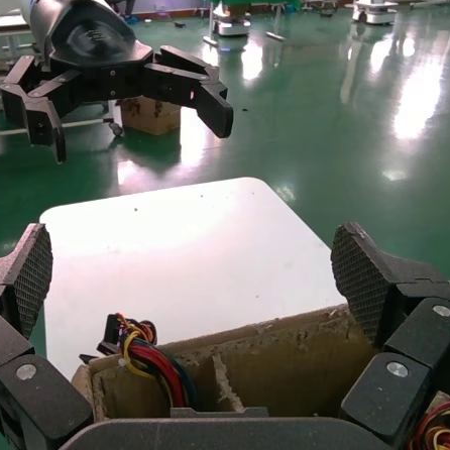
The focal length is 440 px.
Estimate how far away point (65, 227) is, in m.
0.925
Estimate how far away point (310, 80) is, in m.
4.052
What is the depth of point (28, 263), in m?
0.126
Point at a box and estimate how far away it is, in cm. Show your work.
Position in the image: (149, 116)
Endpoints: (121, 108), (179, 123)
Span in pixels = √((179 - 121)² + (123 - 108)²) = 60 px
Real span ≈ 48.2 cm
Depth = focal length × real span / span in pixels = 440 × 48.2 / 60 = 353.5 cm
